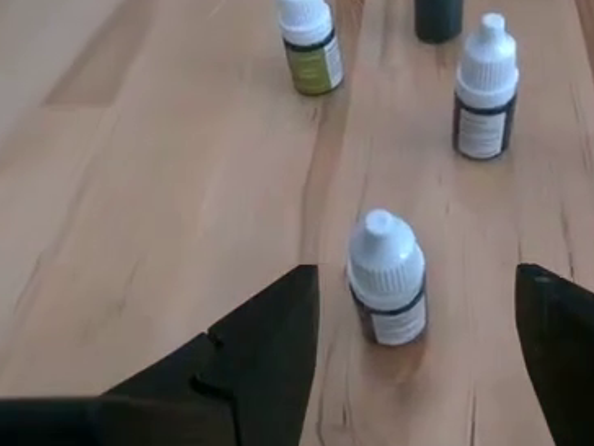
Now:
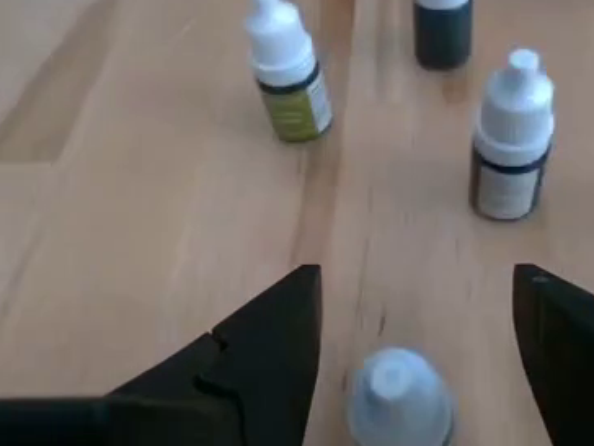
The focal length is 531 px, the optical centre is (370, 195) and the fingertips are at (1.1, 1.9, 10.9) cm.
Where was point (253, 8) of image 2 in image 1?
out of view
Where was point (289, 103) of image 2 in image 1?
[309, 60]
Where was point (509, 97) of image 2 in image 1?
[482, 50]
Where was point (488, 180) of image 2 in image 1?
[466, 123]
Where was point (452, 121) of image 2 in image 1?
[443, 82]
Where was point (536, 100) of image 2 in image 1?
[502, 52]
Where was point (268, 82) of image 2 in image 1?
[292, 41]
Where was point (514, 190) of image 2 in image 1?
[487, 132]
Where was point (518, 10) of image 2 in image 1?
out of view
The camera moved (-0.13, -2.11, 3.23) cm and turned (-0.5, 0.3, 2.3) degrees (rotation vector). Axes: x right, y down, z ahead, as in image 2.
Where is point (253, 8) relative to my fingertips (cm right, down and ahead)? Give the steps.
Same point in image 1: out of view, so can't triangulate
Depth ≈ 13.4 cm
Right of the camera = (x − centre x) × depth ÷ focal length = (253 − 370) × 13.4 ÷ 531 = -3.0 cm
Down from the camera = (y − centre y) × depth ÷ focal length = (8 − 195) × 13.4 ÷ 531 = -4.7 cm
From the fingertips = (right, down, depth) − fingertips = (-3.0, -4.7, 13.4) − (1.1, 1.9, 10.9) = (-4.1, -6.6, 2.5) cm
Is that point where the fingertips would close? no
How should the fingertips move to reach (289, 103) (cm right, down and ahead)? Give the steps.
Same point in image 1: (309, 60)
Lens distortion: small
Corrected for the turn = (309, 60) rotated by (0.5, -0.3, -2.3) degrees = (301, 58)
Parallax in y = 58 − 103 = -45 px
Pixels from centre = 58 − 195 = -137 px
Depth = (focal length × move down − pixels from centre × move ahead) ÷ parallax = (531 × (-2.11) − (-137) × 3.23) ÷ (-45) = (-1120.41 − (-442.51)) ÷ (-45) = -677.9 ÷ (-45) = 15.1 cm
Right of the camera = (x − centre x) × depth ÷ focal length = (289 − 370) × 15.1 ÷ 531 = -2.3 cm
Down from the camera = (y − centre y) × depth ÷ focal length = (103 − 195) × 15.1 ÷ 531 = -2.6 cm
From the fingertips = (right, down, depth) − fingertips = (-2.3, -2.6, 15.1) − (1.1, 1.9, 10.9) = (-3.4, -4.5, 4.2) cm
Is that point where the fingertips would close? no
